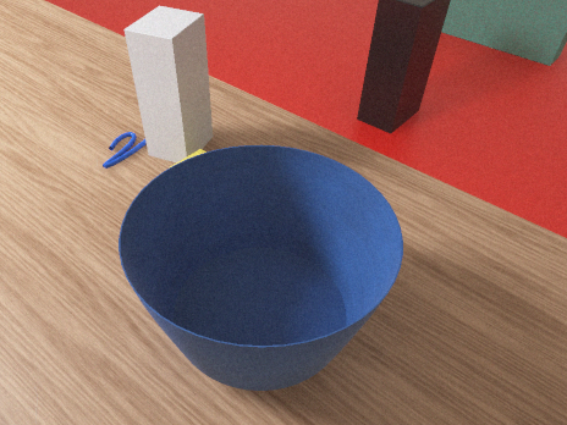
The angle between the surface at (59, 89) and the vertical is 90 degrees.
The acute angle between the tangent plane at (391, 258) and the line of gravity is 11 degrees.
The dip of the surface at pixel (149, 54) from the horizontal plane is 90 degrees.
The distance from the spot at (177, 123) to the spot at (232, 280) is 237 mm.
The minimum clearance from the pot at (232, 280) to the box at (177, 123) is 149 mm.
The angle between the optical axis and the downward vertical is 48 degrees.
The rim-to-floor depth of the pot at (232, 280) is 123 mm.
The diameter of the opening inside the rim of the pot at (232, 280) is 242 mm.
